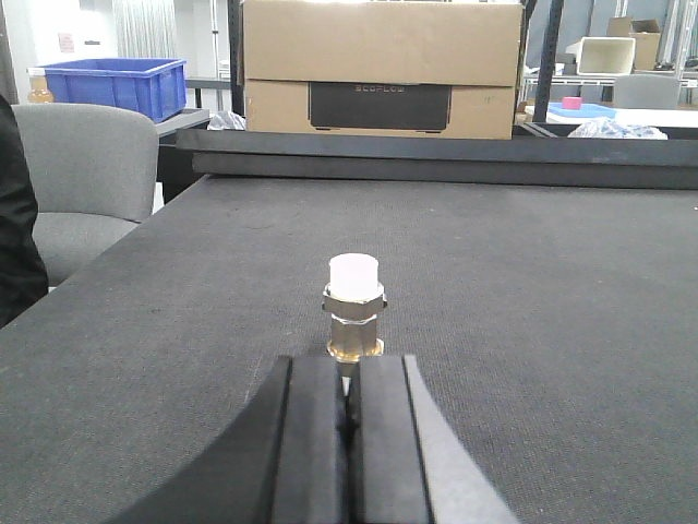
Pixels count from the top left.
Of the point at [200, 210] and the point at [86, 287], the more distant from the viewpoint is the point at [200, 210].
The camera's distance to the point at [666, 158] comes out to 89.2 centimetres.
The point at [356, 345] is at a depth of 35.5 centimetres.
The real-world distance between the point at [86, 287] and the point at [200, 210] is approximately 25.7 centimetres.
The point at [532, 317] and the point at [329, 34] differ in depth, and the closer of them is the point at [532, 317].
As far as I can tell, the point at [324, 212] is 76.7 centimetres from the camera.
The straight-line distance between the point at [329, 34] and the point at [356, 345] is 65.9 centimetres.
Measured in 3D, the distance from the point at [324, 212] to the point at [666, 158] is 58.2 centimetres.
